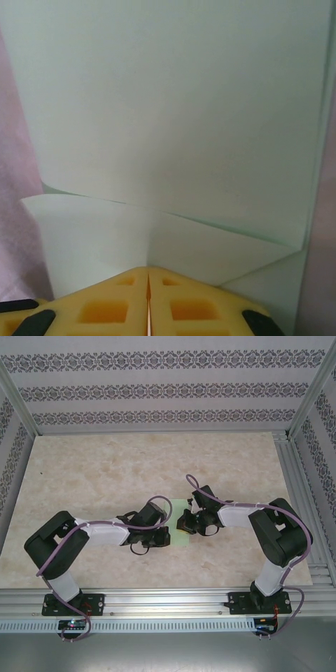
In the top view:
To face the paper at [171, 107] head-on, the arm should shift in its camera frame up.
